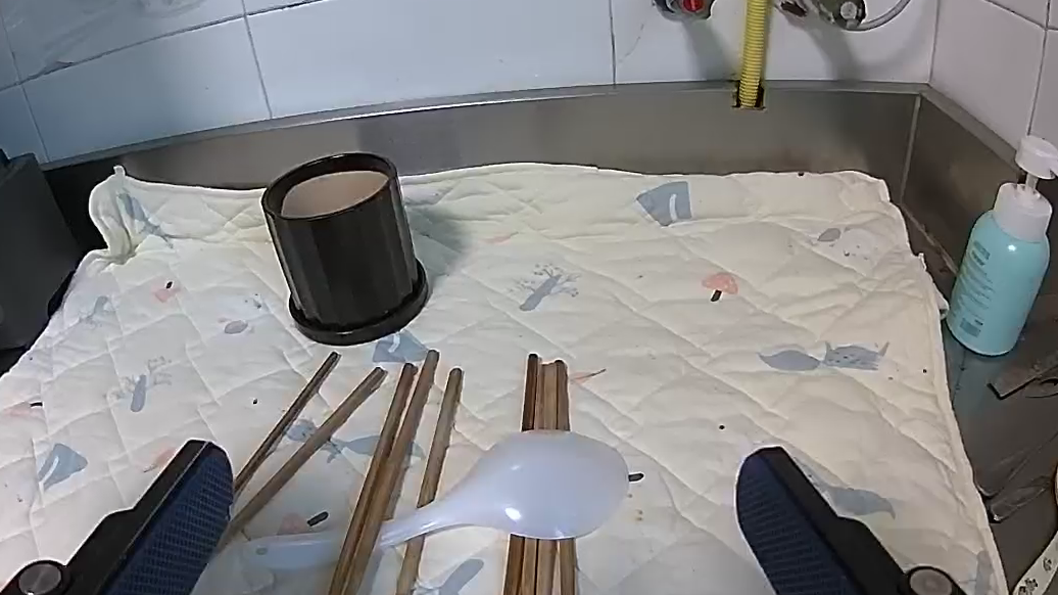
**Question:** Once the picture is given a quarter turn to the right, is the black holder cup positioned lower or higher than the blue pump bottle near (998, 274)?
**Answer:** Higher.

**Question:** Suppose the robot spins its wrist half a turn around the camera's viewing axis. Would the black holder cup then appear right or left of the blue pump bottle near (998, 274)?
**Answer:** Right.

